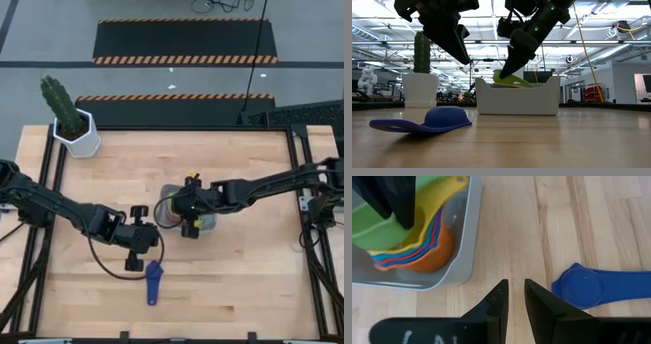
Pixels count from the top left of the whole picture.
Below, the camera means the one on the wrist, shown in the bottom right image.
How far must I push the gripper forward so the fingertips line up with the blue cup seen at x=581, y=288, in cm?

5.4 cm

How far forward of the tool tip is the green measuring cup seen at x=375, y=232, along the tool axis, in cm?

2.8 cm

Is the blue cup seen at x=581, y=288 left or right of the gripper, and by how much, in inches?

3.1 in right

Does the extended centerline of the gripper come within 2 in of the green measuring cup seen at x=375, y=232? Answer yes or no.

No

